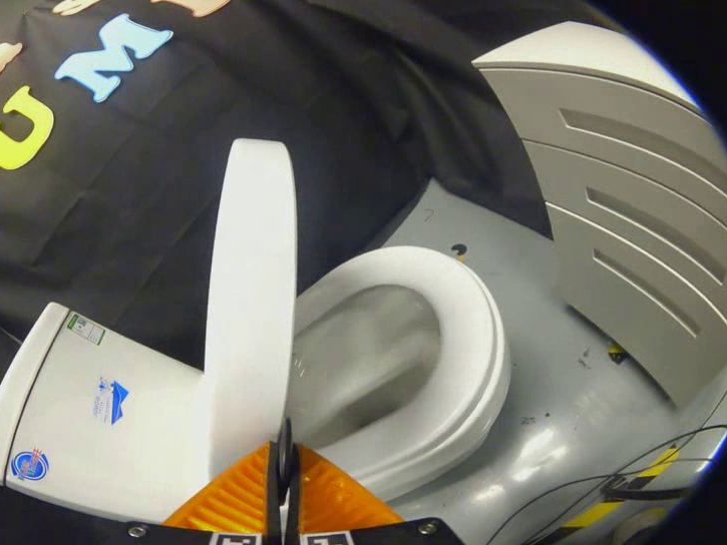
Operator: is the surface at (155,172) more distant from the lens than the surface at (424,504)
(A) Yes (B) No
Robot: A
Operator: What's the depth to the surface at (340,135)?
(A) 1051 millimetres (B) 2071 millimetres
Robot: A
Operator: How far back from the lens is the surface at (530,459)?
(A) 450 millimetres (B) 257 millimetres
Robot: A
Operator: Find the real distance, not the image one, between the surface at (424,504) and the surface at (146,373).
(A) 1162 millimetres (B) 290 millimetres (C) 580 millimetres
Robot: C
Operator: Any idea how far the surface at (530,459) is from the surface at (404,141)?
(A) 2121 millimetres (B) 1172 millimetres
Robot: B
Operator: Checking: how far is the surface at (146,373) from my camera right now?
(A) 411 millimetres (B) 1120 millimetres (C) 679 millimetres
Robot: A
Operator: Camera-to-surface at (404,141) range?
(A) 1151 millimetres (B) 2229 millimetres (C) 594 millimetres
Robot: A
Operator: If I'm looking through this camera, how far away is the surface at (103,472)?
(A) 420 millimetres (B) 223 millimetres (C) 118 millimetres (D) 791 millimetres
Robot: B
